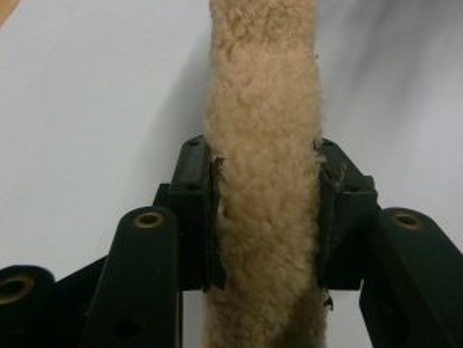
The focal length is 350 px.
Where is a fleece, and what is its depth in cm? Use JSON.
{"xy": [265, 311], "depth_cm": 8.4}
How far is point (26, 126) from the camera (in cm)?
27.7
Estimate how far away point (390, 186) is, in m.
0.211
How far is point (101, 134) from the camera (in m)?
0.262
